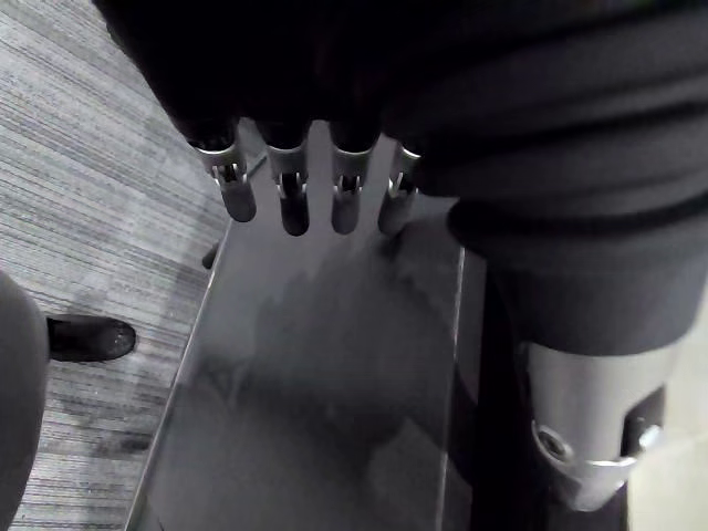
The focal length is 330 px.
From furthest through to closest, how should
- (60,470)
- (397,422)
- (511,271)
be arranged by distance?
1. (60,470)
2. (397,422)
3. (511,271)

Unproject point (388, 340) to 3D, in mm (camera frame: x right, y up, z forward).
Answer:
(10, -26, 132)

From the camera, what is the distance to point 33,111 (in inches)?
19.00

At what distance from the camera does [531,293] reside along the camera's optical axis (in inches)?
2.39

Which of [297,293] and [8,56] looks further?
[8,56]

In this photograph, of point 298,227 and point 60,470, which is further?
point 60,470

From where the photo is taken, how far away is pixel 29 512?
1.388 ft

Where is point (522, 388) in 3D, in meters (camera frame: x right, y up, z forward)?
(0.037, -0.027, 0.078)

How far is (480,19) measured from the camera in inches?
1.58

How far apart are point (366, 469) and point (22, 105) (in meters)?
0.685

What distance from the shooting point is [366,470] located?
0.114 metres

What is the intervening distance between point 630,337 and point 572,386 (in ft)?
0.049

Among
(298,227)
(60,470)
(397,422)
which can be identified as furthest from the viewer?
(60,470)

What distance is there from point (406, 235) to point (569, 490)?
10.0 cm

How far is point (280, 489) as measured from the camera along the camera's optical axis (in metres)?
0.148

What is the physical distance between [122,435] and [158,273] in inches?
9.73

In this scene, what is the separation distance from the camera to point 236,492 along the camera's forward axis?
0.180m

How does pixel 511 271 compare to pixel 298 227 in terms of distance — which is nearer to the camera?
pixel 511 271

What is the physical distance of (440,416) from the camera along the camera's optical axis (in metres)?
0.099

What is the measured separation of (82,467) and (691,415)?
650mm

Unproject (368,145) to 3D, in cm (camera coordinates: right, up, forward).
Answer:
(0.2, 4.7, 12.1)

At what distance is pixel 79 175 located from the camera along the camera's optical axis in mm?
506

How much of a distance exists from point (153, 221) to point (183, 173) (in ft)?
0.343
